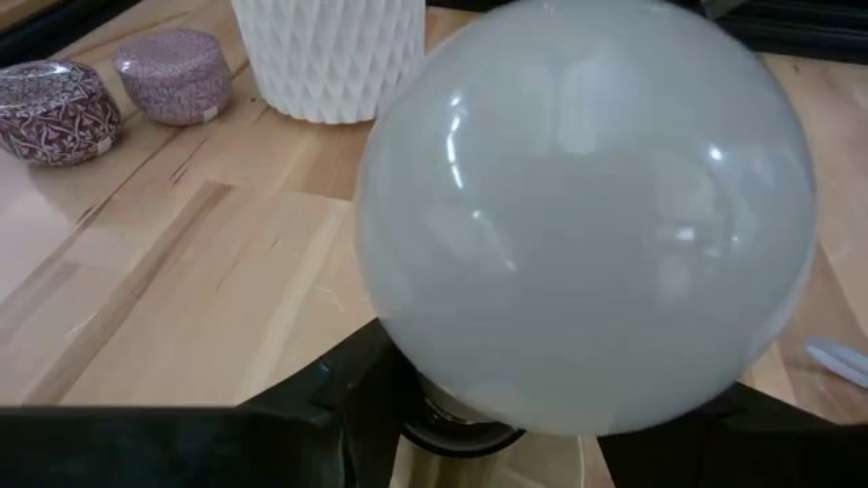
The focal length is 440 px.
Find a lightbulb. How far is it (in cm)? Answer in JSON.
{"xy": [583, 216], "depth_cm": 5.2}
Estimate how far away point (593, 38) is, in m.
0.056
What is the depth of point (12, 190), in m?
0.239
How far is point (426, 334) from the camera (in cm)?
6.2
